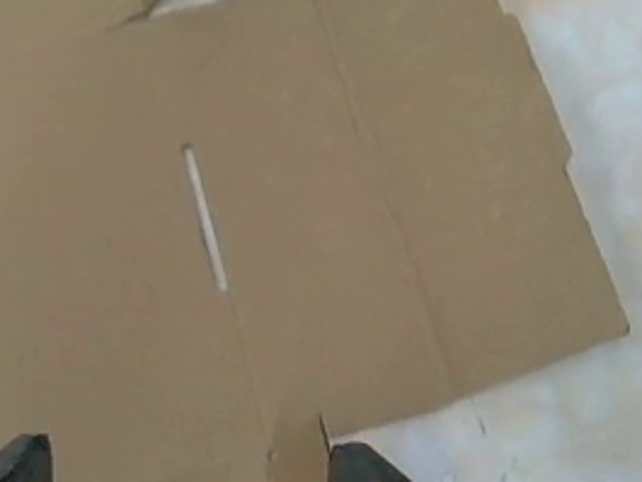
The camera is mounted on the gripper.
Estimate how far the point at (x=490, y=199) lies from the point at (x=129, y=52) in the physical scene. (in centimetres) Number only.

14.9

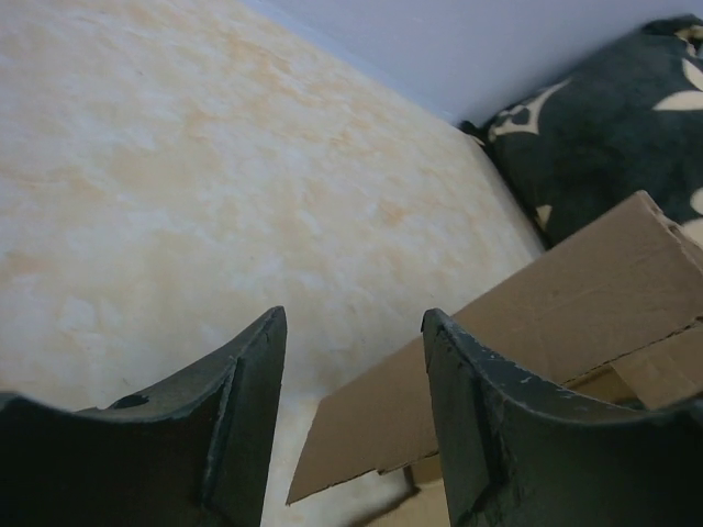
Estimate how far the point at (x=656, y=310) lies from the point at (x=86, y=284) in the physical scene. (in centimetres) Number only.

23.6

